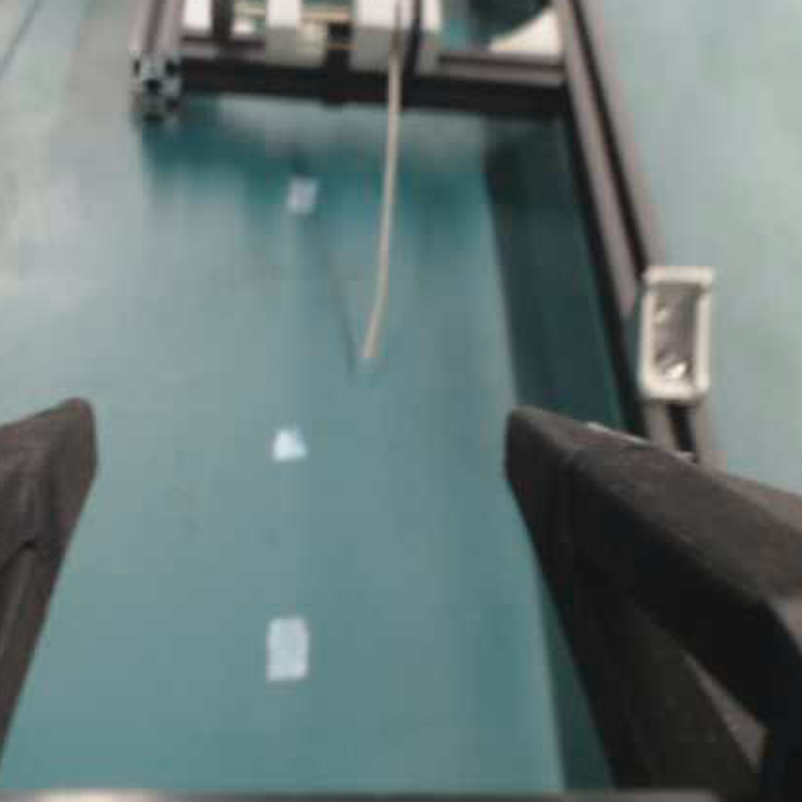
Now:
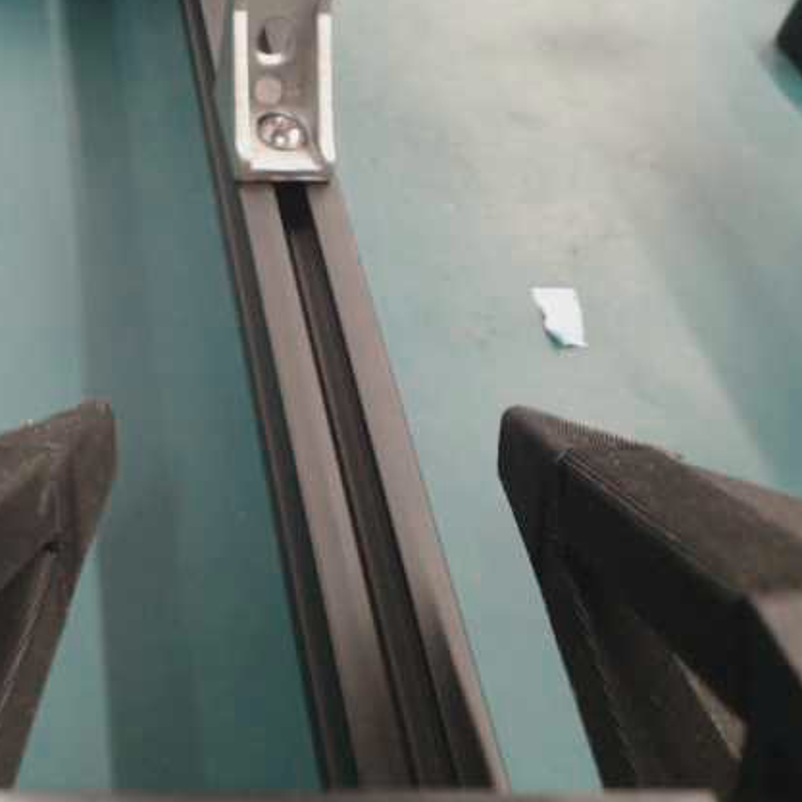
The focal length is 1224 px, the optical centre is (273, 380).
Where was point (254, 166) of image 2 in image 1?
[652, 393]
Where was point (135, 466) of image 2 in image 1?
hidden
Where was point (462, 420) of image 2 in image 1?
hidden
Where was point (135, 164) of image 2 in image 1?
[551, 360]
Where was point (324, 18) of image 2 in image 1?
[703, 301]
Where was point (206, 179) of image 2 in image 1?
[601, 373]
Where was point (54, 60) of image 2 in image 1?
[492, 276]
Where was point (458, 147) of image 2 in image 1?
[784, 350]
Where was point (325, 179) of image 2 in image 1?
[698, 403]
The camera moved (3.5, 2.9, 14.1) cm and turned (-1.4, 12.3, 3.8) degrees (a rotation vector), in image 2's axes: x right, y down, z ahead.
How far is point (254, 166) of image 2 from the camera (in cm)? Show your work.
Same point in image 1: (652, 393)
Lens distortion: small
Corrected for the turn = (652, 393) rotated by (1.4, -12.3, -3.8) degrees = (377, 347)
Disparity in y = 347 − 166 = 181 px
Pixels from centre = 347 − 380 = -33 px
Depth = (focal length × move down − pixels from centre × move ahead) / disparity = (1224 × 2.9 − (-33) × 14.1) / 181 = (3549.6 − (-465.3)) / 181 = 4014.9 / 181 = 22.2 cm
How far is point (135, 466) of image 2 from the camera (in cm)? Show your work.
Same point in image 1: hidden, so can't triangulate
Depth ≈ 22.3 cm
